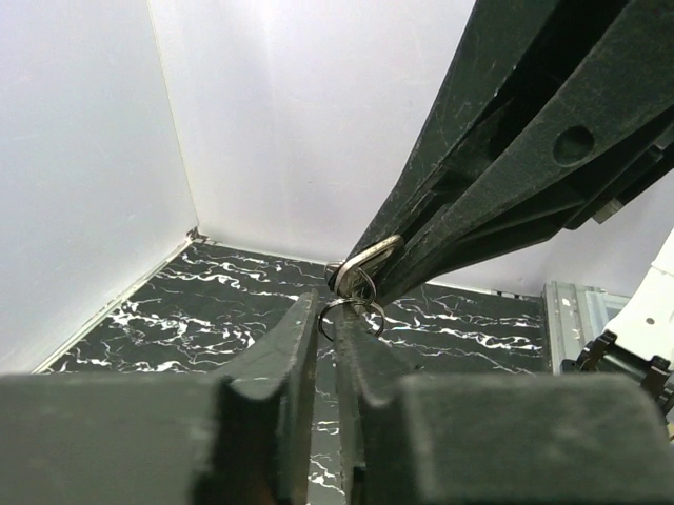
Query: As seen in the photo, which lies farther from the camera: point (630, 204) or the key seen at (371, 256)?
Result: point (630, 204)
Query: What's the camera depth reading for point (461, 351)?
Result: 615 millimeters.
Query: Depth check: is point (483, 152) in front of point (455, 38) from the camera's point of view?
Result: yes
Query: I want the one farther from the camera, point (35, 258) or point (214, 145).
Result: The more distant is point (214, 145).
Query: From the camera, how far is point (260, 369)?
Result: About 82 millimeters from the camera.
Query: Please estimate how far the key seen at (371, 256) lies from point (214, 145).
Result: Around 770 millimeters.
